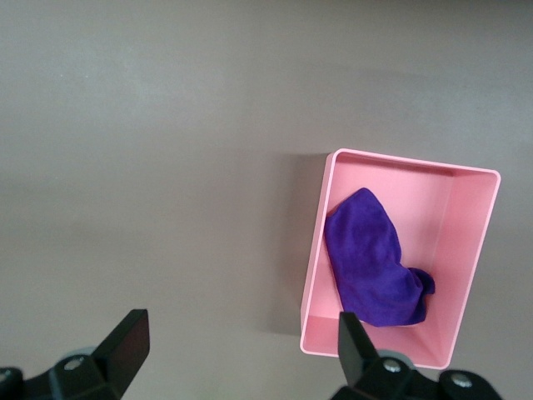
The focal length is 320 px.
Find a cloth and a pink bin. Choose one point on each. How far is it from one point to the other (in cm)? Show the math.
Cloth: at (386, 292), depth ≈ 55.8 cm
Pink bin: at (437, 203), depth ≈ 56.3 cm
Offset in the image plane ≈ 17.9 cm
Depth offset = 56.3 − 55.8 = 0.5 cm
Distance = √(offset in the image plane² + depth offset²) = √(17.9² + 0.5²) = 17.9 cm
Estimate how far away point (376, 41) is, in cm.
51.1
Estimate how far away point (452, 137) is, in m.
0.539
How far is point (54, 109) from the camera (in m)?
0.532
